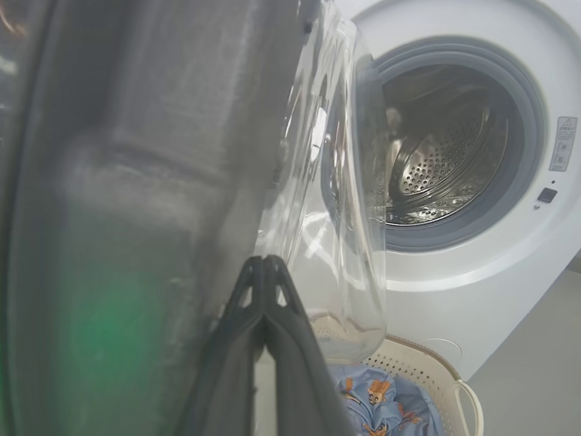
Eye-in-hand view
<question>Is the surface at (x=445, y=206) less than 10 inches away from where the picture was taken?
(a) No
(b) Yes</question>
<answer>a</answer>
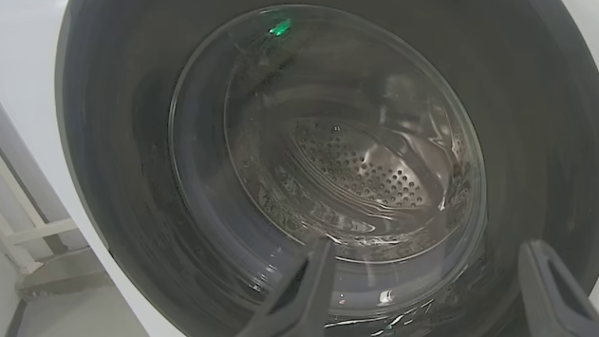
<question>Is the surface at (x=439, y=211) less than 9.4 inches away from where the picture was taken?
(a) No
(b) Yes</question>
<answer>a</answer>
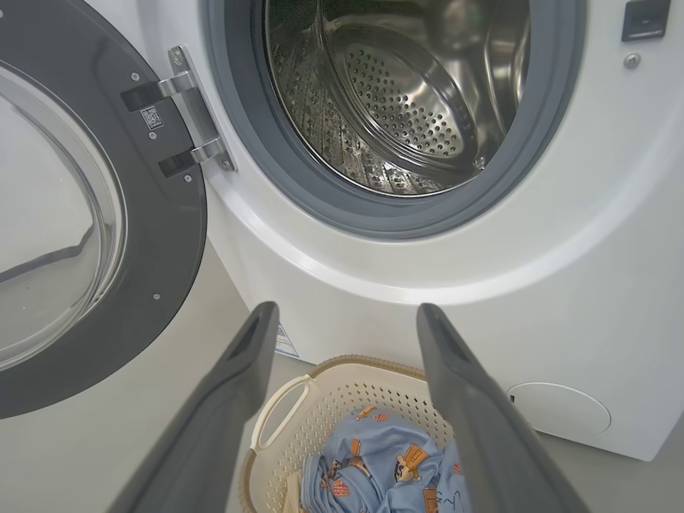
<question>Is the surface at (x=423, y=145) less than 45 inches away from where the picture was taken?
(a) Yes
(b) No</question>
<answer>a</answer>
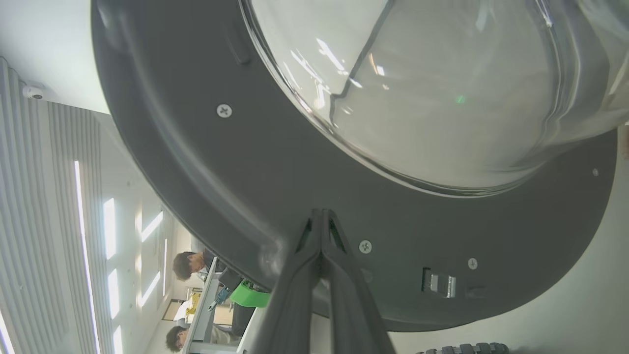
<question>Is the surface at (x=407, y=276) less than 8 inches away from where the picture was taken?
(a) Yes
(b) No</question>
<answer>a</answer>
